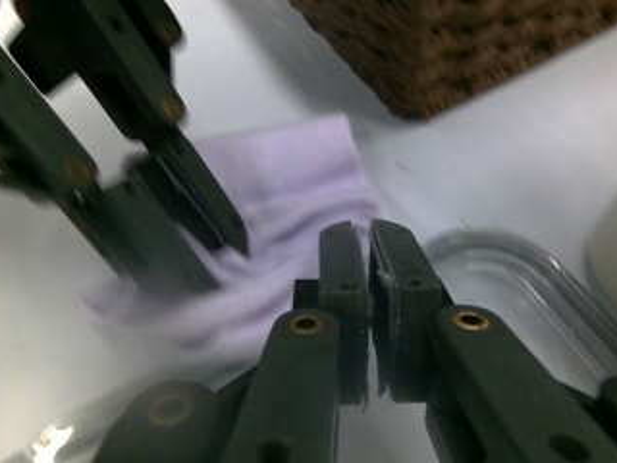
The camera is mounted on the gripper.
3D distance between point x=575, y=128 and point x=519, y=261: 3 inches
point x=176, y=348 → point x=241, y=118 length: 4 inches
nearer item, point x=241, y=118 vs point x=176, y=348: point x=176, y=348
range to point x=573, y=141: 6 inches
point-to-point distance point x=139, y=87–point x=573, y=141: 6 inches
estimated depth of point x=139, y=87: 4 inches
